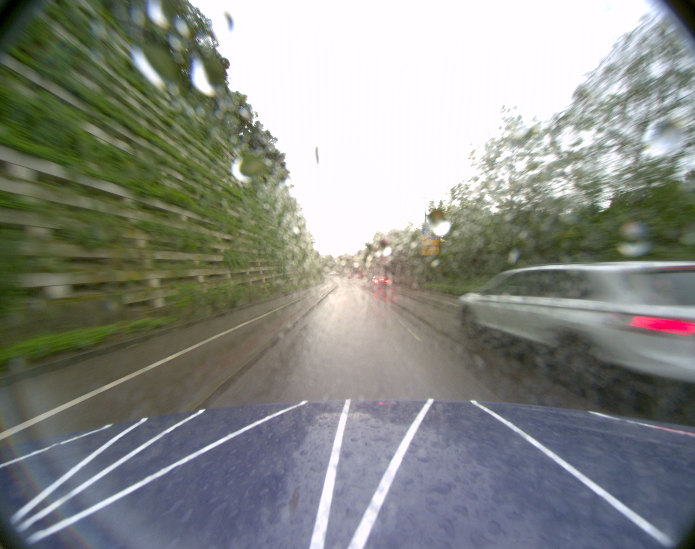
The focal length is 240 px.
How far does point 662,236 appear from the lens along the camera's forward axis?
7207mm

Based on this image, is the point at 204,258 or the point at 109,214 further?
the point at 204,258

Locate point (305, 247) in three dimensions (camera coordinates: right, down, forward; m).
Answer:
(-7.56, -5.19, 42.31)

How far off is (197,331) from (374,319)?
5515mm

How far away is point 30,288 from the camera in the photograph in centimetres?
445

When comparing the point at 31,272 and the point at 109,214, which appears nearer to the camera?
the point at 31,272

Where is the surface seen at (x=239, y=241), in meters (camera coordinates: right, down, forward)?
(-6.23, -2.01, 13.82)

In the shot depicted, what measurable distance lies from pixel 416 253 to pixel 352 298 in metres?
10.7

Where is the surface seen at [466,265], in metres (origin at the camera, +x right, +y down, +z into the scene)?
(7.73, -0.78, 15.98)

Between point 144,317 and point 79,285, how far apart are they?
1.70 m

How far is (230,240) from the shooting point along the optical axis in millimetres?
13079

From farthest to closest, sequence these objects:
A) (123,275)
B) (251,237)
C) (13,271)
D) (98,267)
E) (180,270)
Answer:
1. (251,237)
2. (180,270)
3. (123,275)
4. (98,267)
5. (13,271)

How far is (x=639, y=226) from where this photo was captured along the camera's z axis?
7540 millimetres

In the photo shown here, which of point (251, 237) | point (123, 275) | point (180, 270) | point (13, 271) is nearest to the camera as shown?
point (13, 271)

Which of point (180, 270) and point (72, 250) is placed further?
point (180, 270)

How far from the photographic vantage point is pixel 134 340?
538cm

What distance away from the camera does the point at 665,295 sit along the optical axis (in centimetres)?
228

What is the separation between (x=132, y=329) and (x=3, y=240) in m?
2.58

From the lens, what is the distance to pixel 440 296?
615 inches

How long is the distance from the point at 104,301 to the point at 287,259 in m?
19.0

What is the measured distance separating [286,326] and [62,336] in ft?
14.9

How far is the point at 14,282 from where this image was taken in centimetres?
409

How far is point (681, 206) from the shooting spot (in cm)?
661
